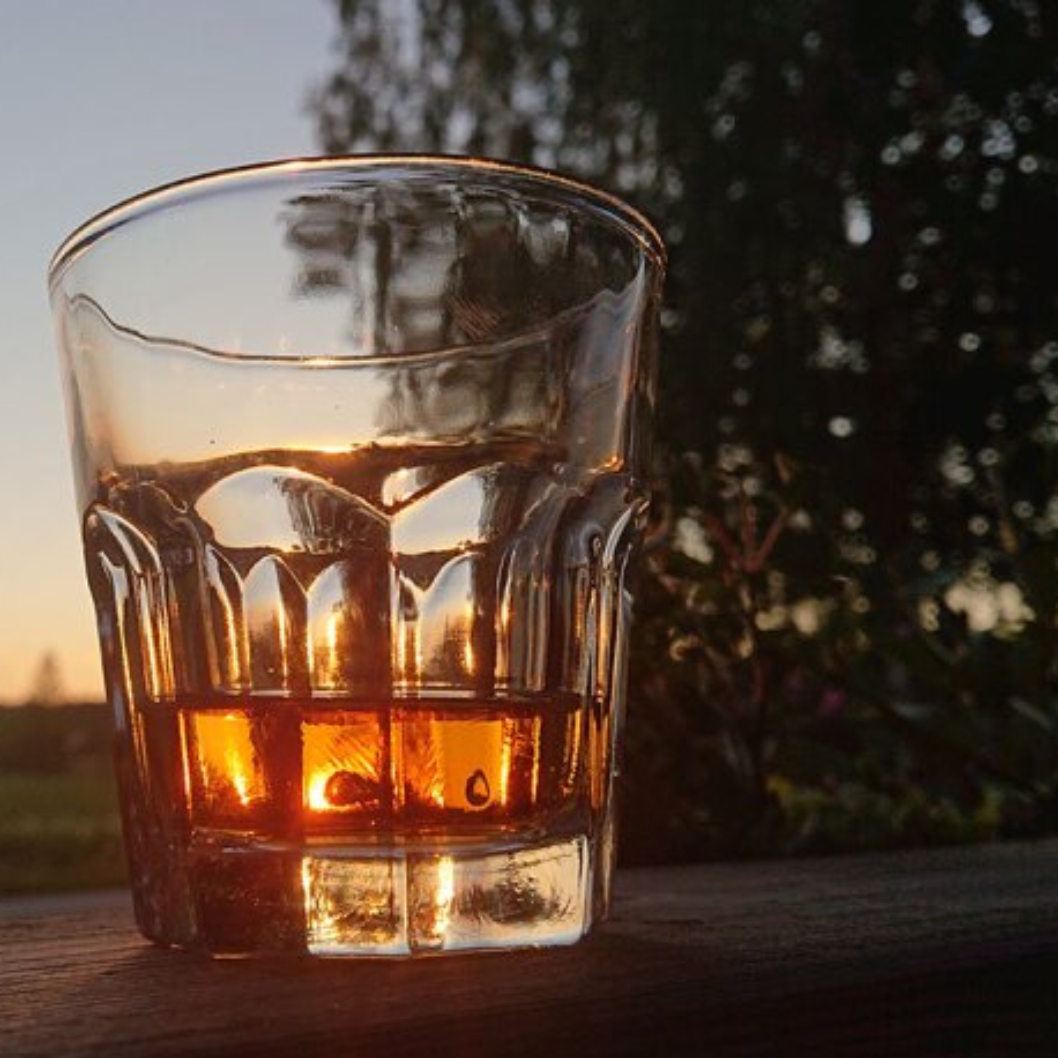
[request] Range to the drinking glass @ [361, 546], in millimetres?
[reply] Approximately 189 millimetres.
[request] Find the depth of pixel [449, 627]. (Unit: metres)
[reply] 0.188 metres.
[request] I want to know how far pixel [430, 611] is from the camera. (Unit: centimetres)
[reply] 18.8 centimetres.
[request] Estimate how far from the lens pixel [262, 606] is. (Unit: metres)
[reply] I'd estimate 0.187 metres.
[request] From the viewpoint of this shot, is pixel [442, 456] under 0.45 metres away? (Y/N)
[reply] Y
